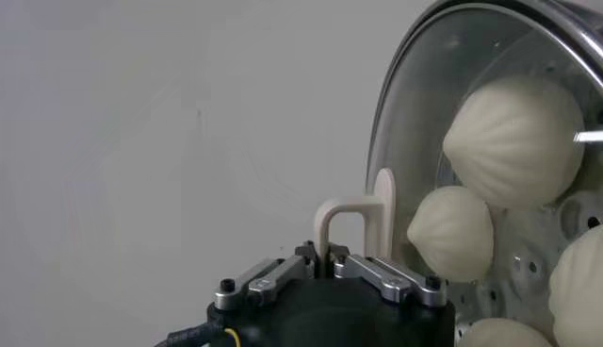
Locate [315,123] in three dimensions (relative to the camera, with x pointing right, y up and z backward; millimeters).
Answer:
(18, 88, -523)

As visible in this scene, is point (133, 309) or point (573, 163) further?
point (133, 309)

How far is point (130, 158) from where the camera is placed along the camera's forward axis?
51.7cm

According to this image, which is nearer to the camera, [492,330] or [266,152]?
[492,330]

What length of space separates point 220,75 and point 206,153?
13.0cm

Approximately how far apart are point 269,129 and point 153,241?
10.92 inches

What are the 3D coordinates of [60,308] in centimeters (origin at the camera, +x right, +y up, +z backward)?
(-42.1, -22.8, -52.8)

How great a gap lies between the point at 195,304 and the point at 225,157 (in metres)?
0.26

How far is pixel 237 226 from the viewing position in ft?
1.75

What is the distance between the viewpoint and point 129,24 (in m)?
0.50

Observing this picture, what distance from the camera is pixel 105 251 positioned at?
0.53m

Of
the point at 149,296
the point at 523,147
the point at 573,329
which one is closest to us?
the point at 573,329

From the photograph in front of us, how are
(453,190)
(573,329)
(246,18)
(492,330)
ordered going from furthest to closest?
(246,18) → (453,190) → (492,330) → (573,329)

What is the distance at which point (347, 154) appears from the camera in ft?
1.72

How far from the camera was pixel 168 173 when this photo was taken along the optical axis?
1.709 feet

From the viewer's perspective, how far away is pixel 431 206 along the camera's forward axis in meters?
0.25

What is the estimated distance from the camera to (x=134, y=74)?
0.51 m

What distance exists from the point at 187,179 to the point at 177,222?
7.5 centimetres

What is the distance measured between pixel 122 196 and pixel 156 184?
0.06 metres

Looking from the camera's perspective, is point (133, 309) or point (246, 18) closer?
point (246, 18)

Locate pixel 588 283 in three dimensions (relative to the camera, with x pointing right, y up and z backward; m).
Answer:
(0.100, -0.038, -0.108)

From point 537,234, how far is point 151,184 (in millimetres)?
523

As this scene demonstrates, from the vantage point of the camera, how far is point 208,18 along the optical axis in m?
0.50
